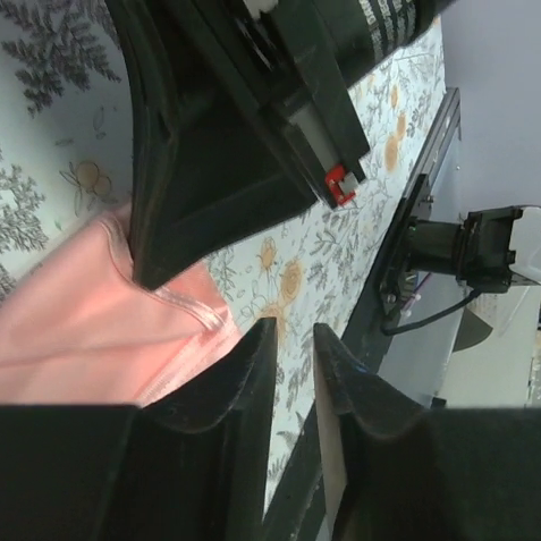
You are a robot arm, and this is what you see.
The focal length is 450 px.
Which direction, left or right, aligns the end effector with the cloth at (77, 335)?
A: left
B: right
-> A
